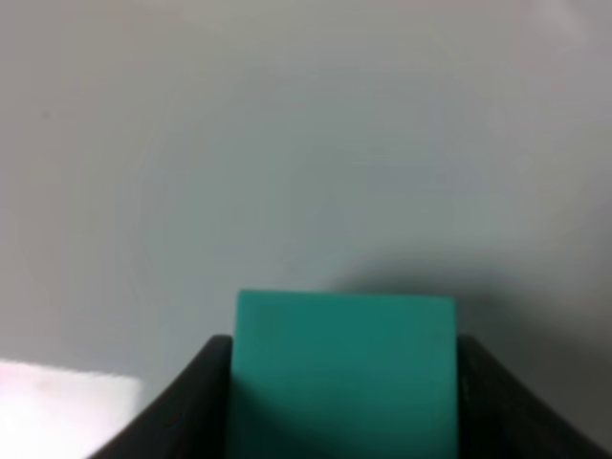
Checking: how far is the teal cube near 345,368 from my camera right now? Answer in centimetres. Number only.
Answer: 10.1
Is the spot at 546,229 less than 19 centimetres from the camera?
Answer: yes
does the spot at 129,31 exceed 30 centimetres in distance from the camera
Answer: no
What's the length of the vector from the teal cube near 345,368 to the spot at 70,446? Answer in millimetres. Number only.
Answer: 83
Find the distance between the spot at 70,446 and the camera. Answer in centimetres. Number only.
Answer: 14.5
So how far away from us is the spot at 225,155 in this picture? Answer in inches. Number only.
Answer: 6.0
